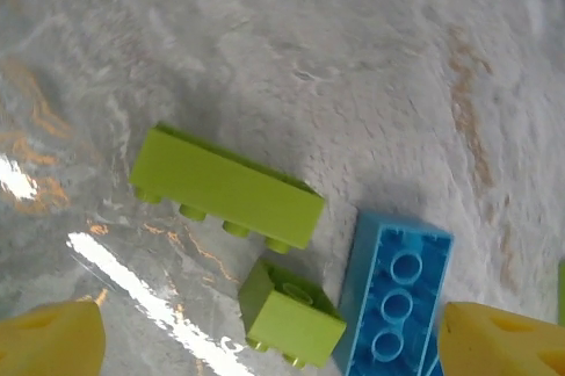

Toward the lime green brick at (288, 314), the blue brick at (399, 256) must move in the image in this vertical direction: down.
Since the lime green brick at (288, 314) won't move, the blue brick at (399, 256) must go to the left in the image to meet it.
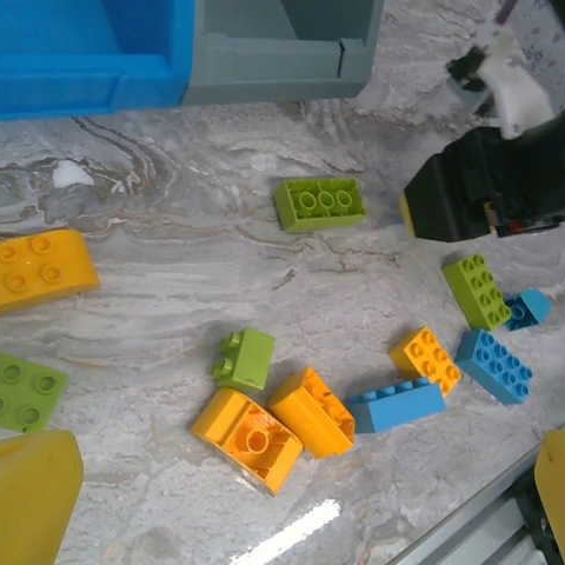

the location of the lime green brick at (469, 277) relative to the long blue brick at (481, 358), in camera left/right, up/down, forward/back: 0.0 cm left, 6.4 cm up and 2.8 cm forward
